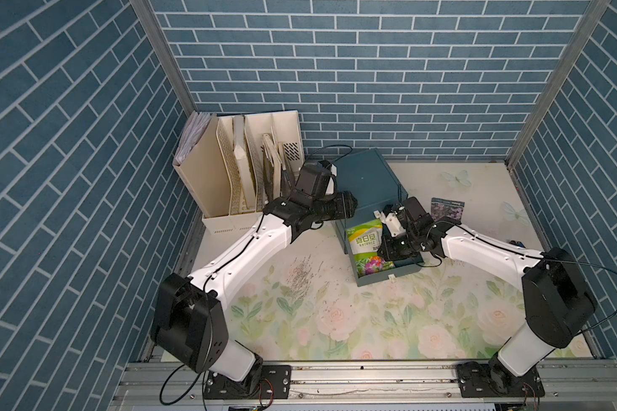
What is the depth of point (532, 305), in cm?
47.7
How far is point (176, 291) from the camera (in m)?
0.429
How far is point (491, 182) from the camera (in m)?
1.188
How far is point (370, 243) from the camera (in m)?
0.901
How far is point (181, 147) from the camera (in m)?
0.839
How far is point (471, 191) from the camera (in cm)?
115.8
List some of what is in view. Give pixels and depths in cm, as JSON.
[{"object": "white book in rack", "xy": [240, 150], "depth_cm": 88.9}, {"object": "white file organizer rack", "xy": [267, 155], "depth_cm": 96.1}, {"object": "beige folder with papers", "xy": [202, 163], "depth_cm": 96.8}]
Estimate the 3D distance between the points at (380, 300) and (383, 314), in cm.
4.0
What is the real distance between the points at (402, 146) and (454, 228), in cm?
64.0
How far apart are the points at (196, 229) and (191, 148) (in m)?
0.379
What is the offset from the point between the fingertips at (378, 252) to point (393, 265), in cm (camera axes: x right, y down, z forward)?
3.9, 2.9, -3.3
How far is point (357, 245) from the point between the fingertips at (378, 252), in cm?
6.3
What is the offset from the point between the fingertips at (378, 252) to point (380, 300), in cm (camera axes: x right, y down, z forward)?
0.6, 13.8, 0.1
